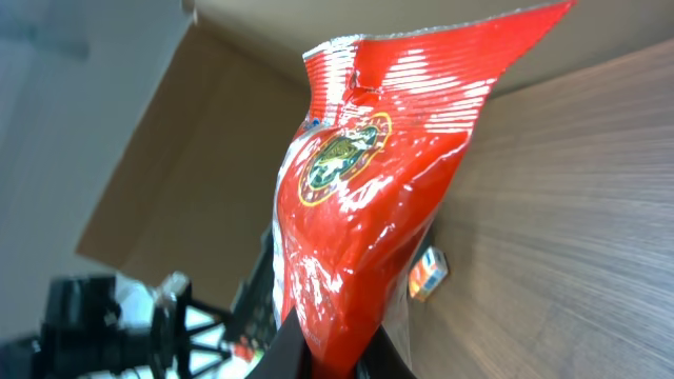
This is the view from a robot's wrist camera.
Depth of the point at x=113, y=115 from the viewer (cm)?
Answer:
Estimated at 190.6 cm.
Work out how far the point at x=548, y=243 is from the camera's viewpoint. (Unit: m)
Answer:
About 0.361 m from the camera.
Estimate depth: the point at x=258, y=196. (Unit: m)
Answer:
Roughly 0.893 m.
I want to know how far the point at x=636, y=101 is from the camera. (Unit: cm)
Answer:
33.4 cm or so.
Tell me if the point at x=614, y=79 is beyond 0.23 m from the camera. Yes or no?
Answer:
Yes.
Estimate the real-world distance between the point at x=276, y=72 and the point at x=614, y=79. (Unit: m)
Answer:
Close to 0.699 m.
